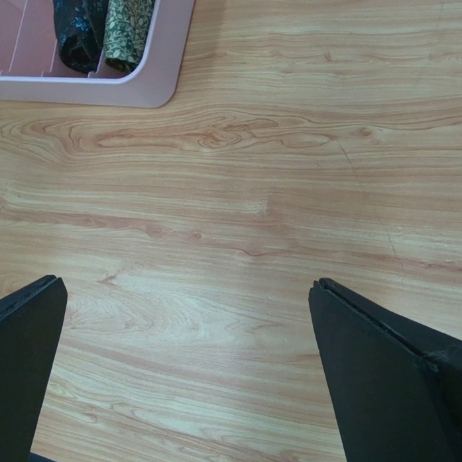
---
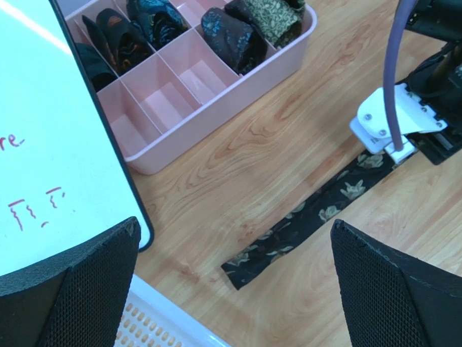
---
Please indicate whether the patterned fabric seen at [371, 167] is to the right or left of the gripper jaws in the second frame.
right
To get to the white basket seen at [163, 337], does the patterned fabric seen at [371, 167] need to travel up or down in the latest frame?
down
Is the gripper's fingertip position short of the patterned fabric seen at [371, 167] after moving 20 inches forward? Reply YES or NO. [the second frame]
NO
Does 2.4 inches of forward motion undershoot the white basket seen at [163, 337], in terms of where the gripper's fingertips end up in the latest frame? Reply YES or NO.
NO
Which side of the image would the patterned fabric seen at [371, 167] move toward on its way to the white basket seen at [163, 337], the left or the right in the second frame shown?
left
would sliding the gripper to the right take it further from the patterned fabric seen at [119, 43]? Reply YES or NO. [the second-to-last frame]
YES
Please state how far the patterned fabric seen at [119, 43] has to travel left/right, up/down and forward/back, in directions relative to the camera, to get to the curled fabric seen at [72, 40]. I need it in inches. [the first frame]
left 2.0 inches, up 0.6 inches and forward 1.0 inches
